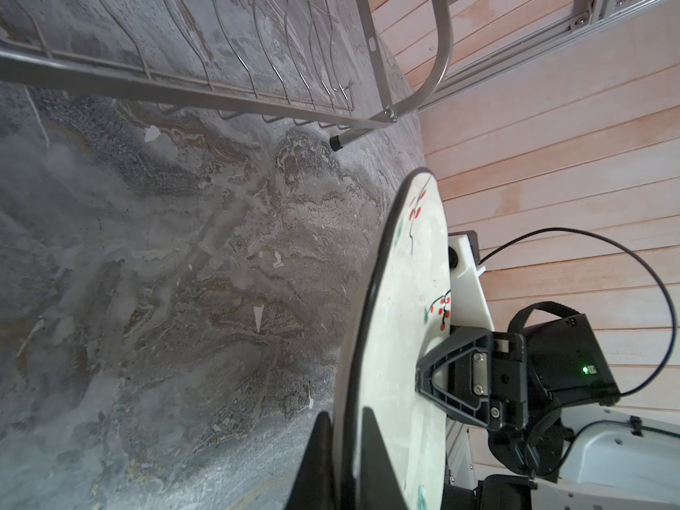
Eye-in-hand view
range to pixel [361, 225] ... 376 mm
depth at pixel [511, 216] ... 636 mm
pixel [23, 308] depth value ... 123 mm
pixel [321, 460] vs pixel [677, 95] closest ... pixel [321, 460]
larger camera distance pixel [368, 191] or pixel [14, 154] ... pixel [368, 191]
measured distance pixel [677, 95] to pixel [321, 460] ... 815 mm
